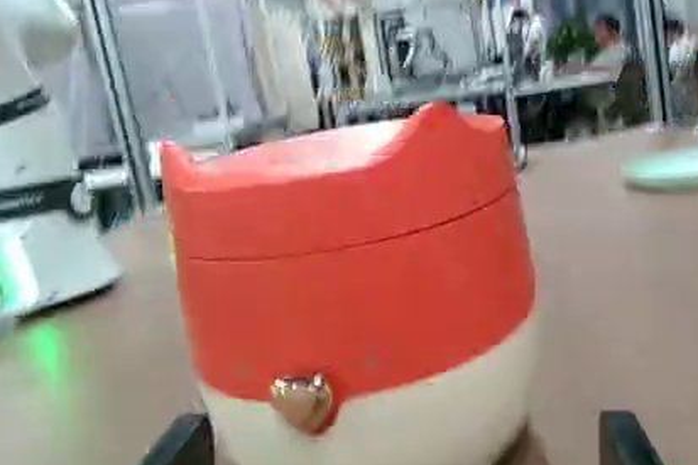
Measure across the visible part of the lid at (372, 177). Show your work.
Real size ~ 15.1 cm
Opposite edges: (168, 209), (509, 157)
Apparent size = sqrt((509 - 168)**2 + (209 - 157)**2) = 345 px
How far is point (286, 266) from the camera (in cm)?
25.3
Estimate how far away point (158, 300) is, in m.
0.736
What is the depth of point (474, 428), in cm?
28.5
